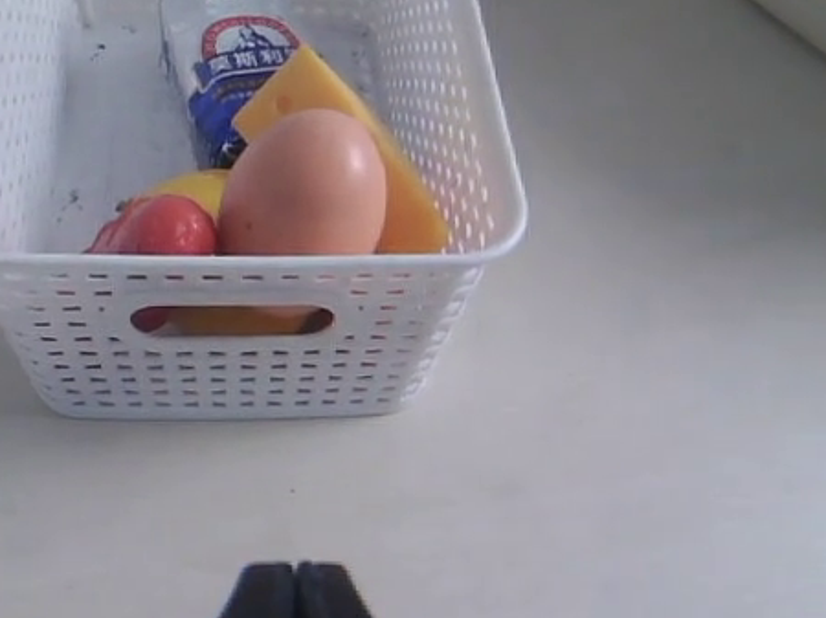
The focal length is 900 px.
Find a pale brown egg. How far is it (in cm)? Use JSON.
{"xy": [307, 182], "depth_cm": 22.0}
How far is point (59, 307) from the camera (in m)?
0.231
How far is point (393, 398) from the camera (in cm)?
28.7
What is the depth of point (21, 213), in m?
0.286
